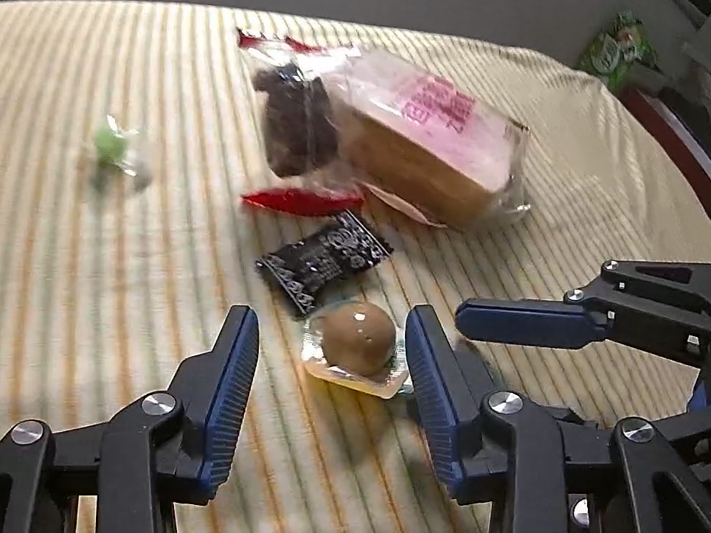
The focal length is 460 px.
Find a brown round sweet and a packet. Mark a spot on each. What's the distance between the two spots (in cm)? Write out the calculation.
Brown round sweet: pixel (355, 331), depth ≈ 14.9 cm
Packet: pixel (343, 248), depth ≈ 18.1 cm
Gap in the image plane ≈ 2.5 cm
Depth gap = 18.1 - 14.9 = 3.2 cm
Straight-line distance = √(gap in the image plane² + depth gap²) = √(2.5² + 3.2²) = 4.1 cm
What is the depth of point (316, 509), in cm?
11.7
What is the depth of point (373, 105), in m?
0.208
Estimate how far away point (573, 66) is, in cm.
89.3
